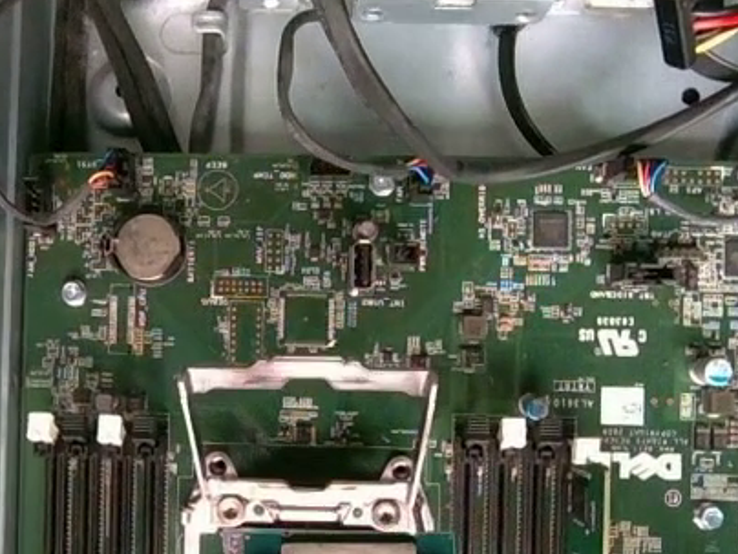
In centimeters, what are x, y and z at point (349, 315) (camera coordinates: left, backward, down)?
(0.6, -22.2, 1.2)

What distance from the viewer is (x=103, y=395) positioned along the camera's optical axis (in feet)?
0.697

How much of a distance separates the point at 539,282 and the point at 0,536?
181 millimetres

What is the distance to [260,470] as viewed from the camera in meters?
0.216

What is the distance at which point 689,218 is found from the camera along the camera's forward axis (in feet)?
0.711

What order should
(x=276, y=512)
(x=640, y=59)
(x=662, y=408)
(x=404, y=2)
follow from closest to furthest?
(x=404, y=2) → (x=276, y=512) → (x=662, y=408) → (x=640, y=59)

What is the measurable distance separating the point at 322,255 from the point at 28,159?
0.098 metres

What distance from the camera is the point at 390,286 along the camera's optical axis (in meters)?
0.224

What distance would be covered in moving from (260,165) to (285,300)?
43mm

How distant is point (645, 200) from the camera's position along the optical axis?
0.232 m

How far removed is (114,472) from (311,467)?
0.196 feet

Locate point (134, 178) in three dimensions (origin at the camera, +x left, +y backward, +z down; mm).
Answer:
(73, -223, -31)

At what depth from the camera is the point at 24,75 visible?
22.1 cm

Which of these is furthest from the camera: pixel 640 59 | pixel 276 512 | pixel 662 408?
pixel 640 59

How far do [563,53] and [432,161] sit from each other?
0.079 m

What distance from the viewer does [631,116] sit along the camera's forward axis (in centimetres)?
24.9

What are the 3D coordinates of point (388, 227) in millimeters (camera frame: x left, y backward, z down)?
(-5, -226, -15)

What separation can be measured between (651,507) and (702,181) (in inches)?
3.95

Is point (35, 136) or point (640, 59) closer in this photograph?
point (35, 136)

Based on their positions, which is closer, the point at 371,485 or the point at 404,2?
the point at 404,2

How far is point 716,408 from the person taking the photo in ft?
0.731

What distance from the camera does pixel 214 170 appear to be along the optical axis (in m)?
0.225

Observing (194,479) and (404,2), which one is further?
(194,479)
